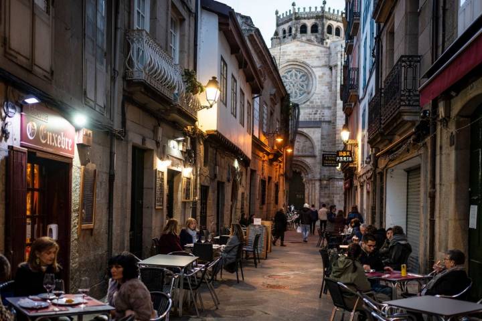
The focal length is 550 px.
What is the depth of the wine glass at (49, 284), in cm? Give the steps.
Edge pixels: (49, 273), (49, 298)
Actual span ≈ 22.0 cm
Apparent span = 298 − 273 = 25 px
Distance from the camera = focal length × actual span ÷ apparent span = 550 × 22.0 ÷ 25 = 484.0 cm
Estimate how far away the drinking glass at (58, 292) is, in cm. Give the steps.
Edge pixels: (60, 279), (56, 301)
Actual span ≈ 19.9 cm
Apparent span = √((60 − 56)² + (301 − 279)²) = 22 px
Distance from the camera = focal length × actual span ÷ apparent span = 550 × 19.9 ÷ 22 = 497.5 cm
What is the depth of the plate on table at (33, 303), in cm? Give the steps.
Edge pixels: (17, 301), (48, 307)
Actual span ≈ 25.6 cm
Apparent span = √((48 − 17)² + (307 − 301)²) = 32 px
Distance from the camera = focal length × actual span ÷ apparent span = 550 × 25.6 ÷ 32 = 440.0 cm
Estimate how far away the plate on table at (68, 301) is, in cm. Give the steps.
Edge pixels: (51, 302), (85, 301)
Actual span ≈ 28.5 cm
Apparent span = √((85 − 51)² + (302 − 301)²) = 34 px
Distance from the camera = focal length × actual span ÷ apparent span = 550 × 28.5 ÷ 34 = 461.0 cm
